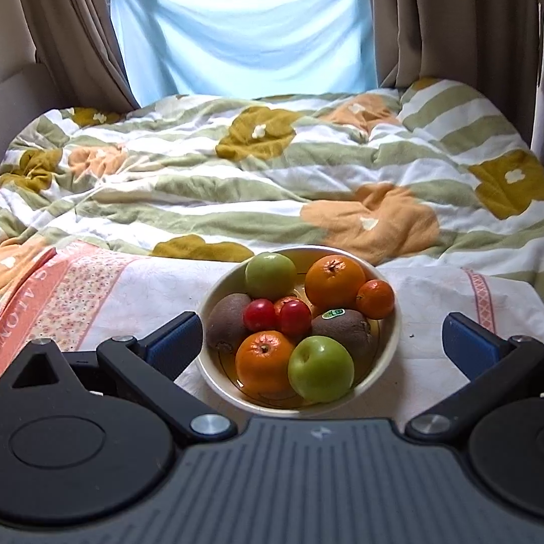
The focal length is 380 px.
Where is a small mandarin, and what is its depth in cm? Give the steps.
Pixel: (376, 298)
Edge pixels: (372, 319), (378, 279)
Span in pixels = √((378 - 372)² + (319 - 279)²) = 40 px
Physical span ≈ 3.7 cm
Distance = focal length × physical span / span in pixels = 380 × 3.7 / 40 = 35.1 cm
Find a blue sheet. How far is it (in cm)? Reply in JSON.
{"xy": [254, 28], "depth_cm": 138.2}
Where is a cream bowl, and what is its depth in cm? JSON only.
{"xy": [392, 335], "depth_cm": 31.6}
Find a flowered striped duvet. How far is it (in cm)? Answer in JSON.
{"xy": [294, 169], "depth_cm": 89.6}
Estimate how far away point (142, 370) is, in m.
0.07
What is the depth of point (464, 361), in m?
0.11
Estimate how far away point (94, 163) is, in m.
1.06
